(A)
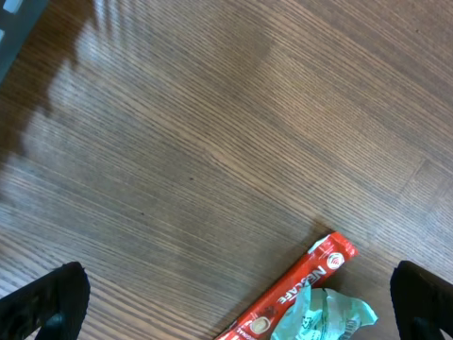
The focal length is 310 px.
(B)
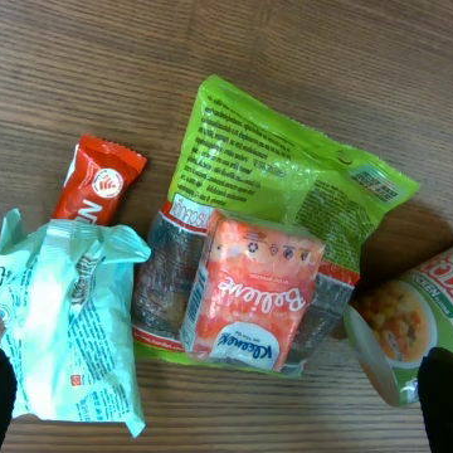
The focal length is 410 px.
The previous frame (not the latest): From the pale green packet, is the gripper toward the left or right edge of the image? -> Left.
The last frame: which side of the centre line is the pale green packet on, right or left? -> Left.
